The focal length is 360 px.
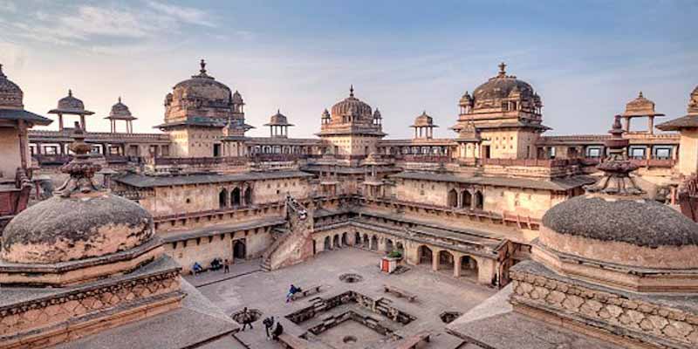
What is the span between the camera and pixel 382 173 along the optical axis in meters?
41.8

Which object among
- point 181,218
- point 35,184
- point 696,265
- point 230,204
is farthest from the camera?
point 230,204

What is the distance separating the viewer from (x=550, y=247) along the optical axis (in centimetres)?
984

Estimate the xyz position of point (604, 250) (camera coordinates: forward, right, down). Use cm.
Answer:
(873, 612, 183)

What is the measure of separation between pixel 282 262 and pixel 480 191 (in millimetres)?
17336

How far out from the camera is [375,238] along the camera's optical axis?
3350 cm

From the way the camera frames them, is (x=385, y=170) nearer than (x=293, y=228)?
No

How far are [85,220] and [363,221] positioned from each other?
2781cm

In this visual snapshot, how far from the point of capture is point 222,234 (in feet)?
94.3

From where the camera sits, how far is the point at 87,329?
8.88 m

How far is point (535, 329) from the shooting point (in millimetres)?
9148

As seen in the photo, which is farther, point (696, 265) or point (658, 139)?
point (658, 139)

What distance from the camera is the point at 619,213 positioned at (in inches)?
353

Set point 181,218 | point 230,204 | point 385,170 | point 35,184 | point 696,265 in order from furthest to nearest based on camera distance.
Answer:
point 385,170
point 230,204
point 181,218
point 35,184
point 696,265

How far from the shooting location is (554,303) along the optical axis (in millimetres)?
9242

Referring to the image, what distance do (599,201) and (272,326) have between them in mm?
15740

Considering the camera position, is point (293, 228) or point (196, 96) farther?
point (196, 96)

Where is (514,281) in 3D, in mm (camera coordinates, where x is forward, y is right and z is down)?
(10016, 4552, 2943)

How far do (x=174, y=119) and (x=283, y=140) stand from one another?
14.0m

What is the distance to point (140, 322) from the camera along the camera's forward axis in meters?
9.52

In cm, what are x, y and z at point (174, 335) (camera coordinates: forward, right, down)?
(905, -435, 401)

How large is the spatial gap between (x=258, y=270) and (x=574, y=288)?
23349 mm

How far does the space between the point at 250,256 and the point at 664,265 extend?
92.0ft
